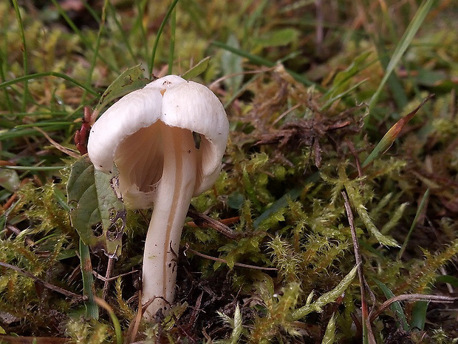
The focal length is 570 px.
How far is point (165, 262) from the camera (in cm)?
10.2
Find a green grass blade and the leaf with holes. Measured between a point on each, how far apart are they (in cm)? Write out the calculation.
Green grass blade: pixel (264, 63), depth ≈ 14.6 cm
Leaf with holes: pixel (95, 208), depth ≈ 10.5 cm
Difference across the image ≈ 4.8 cm
Depth difference = 14.6 - 10.5 = 4.1 cm
Distance = sqrt(difference across the image^2 + depth difference^2) = sqrt(4.8^2 + 4.1^2) = 6.3 cm
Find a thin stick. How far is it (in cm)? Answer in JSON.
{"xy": [226, 262], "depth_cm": 10.8}
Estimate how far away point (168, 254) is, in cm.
10.3
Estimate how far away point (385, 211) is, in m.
0.126
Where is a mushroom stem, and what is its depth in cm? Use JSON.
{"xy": [168, 218], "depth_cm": 10.2}
